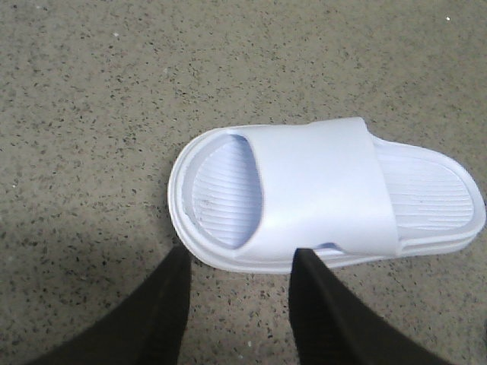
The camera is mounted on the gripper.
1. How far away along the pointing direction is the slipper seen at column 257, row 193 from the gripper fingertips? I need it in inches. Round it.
roughly 4 in
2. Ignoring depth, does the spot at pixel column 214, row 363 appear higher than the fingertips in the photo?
no
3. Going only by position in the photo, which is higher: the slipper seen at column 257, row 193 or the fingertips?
the slipper seen at column 257, row 193
